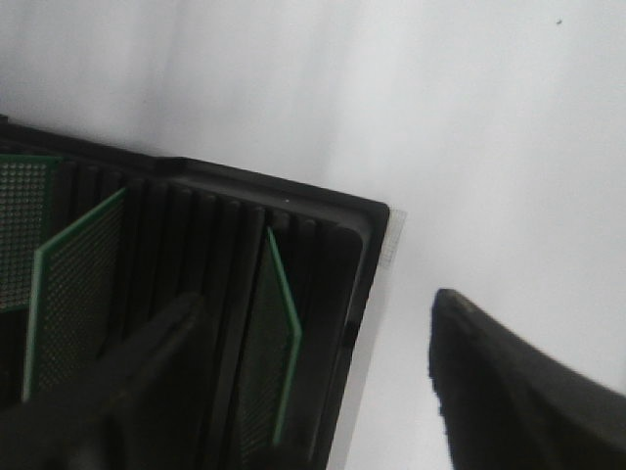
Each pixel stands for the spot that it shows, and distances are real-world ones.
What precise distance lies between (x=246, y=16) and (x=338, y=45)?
0.135 ft

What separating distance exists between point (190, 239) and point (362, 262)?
2.52 inches

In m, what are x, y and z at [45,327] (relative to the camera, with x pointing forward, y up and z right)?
(0.119, -0.028, -0.066)

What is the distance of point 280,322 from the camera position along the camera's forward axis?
0.379 ft

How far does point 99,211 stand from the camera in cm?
14.9

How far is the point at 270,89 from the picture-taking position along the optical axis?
8.00 inches

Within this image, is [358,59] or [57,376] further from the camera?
[358,59]

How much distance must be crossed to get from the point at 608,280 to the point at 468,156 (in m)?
0.071

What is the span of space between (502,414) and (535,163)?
13.2cm

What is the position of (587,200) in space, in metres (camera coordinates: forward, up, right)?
(0.186, 0.005, 0.105)

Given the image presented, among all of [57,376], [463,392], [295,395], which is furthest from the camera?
[295,395]

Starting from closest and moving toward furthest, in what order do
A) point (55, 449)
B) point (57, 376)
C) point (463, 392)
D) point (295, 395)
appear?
point (55, 449) < point (463, 392) < point (57, 376) < point (295, 395)

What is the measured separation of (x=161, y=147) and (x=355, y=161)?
86mm

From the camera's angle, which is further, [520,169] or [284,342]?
[520,169]

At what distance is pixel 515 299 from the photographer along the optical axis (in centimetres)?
19.2

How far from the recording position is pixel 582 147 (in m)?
0.185

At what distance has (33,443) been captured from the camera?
6.1 centimetres

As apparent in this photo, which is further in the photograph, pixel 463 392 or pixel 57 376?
pixel 57 376

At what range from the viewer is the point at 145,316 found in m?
0.185

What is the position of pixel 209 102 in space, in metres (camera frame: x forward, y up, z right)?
(0.208, 0.048, -0.045)

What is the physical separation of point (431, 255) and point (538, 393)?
0.414 ft

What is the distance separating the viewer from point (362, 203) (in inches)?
7.75

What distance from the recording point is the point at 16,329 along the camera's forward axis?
0.194 m
